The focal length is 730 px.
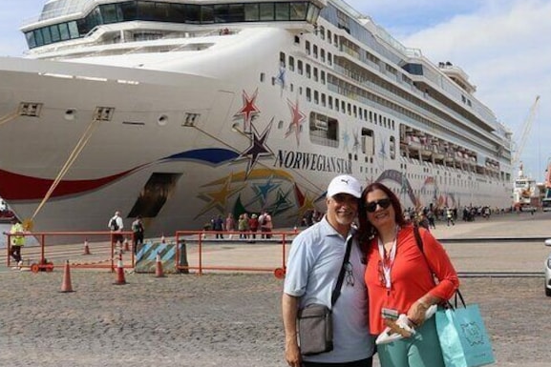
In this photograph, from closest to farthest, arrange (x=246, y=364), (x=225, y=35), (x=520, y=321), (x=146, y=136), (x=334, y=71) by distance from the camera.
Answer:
1. (x=246, y=364)
2. (x=520, y=321)
3. (x=146, y=136)
4. (x=225, y=35)
5. (x=334, y=71)

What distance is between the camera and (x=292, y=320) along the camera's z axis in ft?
12.0

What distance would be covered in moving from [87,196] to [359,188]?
72.2 ft

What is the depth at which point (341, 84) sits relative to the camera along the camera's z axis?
41.0 metres

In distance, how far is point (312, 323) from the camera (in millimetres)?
3600

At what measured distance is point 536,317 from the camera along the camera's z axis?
10.0 meters

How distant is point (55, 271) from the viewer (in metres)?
17.9

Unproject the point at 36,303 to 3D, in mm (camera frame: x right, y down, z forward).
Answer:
(-4013, 2023, 12050)

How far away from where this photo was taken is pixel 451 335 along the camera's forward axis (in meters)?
3.58

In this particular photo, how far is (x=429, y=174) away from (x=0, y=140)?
146 ft

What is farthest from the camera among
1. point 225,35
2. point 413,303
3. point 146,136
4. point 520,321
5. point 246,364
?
point 225,35

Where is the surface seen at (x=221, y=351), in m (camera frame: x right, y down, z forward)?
(-0.60, 1.85, 7.96)

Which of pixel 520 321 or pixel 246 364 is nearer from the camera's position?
pixel 246 364

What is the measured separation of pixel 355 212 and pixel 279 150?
2702 cm

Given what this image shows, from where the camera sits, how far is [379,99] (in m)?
49.2

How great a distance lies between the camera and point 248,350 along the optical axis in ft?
26.3

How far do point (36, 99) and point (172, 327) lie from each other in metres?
14.5

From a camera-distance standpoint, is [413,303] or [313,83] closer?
[413,303]

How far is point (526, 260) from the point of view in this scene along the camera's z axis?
61.4 feet

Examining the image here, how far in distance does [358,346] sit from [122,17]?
96.9 feet

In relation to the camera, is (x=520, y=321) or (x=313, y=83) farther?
(x=313, y=83)

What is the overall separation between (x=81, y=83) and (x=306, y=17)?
47.5 feet

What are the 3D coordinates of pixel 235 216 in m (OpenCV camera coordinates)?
(-1.66, 1.38, 30.03)
